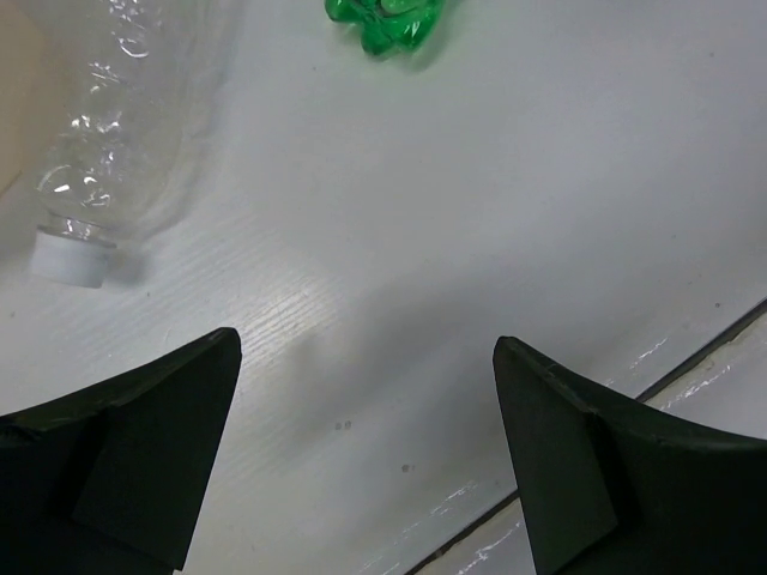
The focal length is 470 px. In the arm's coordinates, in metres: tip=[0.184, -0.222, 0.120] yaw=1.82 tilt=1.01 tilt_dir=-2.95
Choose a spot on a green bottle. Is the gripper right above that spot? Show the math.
Green bottle: at (400, 24)
Going straight down, the gripper lands at: (355, 347)
Error right in the image: about 0.021 m
Error up in the image: about 0.166 m
Image right, in the arm's axes = (cos(yaw), sin(yaw)) = (cos(1.82), sin(1.82)) = (-0.247, 0.969)
Image up, in the arm's axes = (-sin(yaw), cos(yaw)) = (-0.969, -0.247)
Move = error right * image right + error up * image up = 0.021 * (-0.247, 0.969) + 0.166 * (-0.969, -0.247) = (-0.166, -0.021) m
Target = tip + move = (0.184, -0.222) + (-0.166, -0.021) = (0.018, -0.243) m
Length of the move = sqrt((-0.166)^2 + (-0.021)^2) = 0.167 m
Lined up (within 0.02 m)? 0.167 >= 0.02, so no
